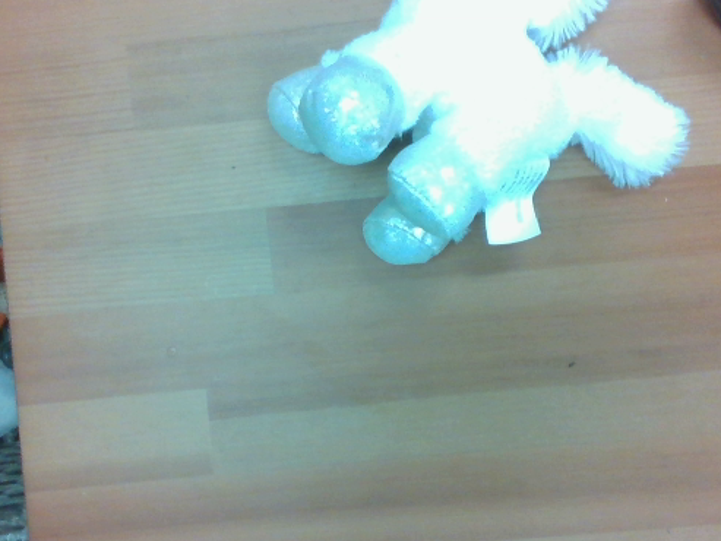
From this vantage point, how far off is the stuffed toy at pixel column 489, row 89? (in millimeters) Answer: 386 millimeters
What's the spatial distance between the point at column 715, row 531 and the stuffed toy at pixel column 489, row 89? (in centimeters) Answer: 24.1 centimeters
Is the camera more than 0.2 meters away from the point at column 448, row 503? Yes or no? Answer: yes
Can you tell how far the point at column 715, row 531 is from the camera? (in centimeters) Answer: 43.6 centimeters
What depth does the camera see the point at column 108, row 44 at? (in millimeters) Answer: 439 millimeters
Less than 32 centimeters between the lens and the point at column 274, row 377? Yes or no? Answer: no
